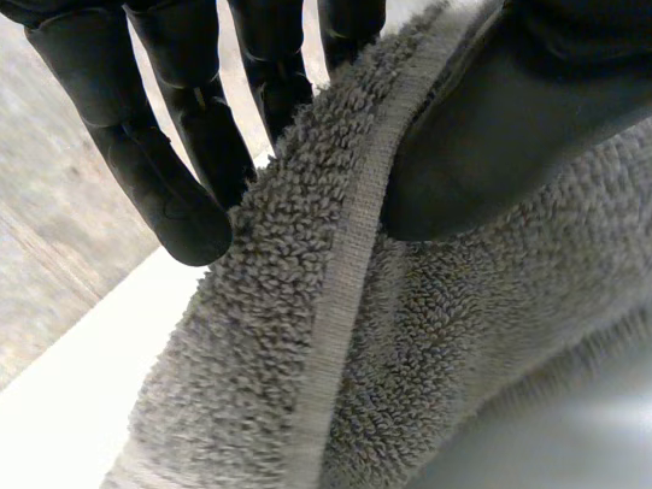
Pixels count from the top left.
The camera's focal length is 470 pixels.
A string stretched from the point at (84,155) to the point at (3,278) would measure 186 millimeters.
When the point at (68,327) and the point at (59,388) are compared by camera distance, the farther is the point at (68,327).
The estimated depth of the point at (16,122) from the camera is 592 millimeters.
